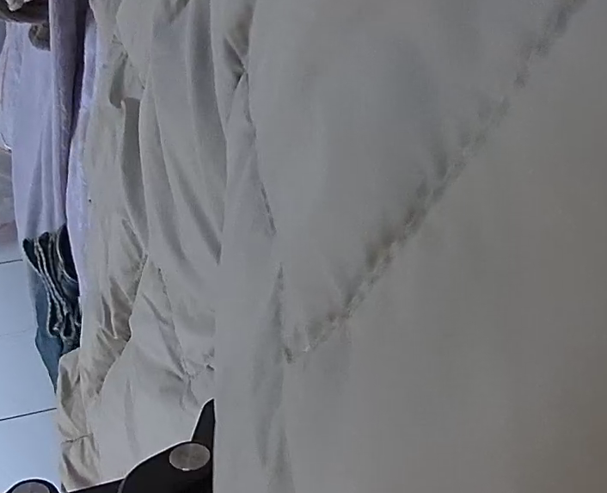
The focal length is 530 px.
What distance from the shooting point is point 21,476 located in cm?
170.4

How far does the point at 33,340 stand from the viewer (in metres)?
2.059

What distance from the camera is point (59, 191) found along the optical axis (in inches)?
31.26

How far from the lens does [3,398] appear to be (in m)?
1.843

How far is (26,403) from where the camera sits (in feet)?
6.156

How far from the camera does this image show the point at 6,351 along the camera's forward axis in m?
1.970

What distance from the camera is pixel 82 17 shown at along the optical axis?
23.45 inches

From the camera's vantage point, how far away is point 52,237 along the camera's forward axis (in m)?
0.877

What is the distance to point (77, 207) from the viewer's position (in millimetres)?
711
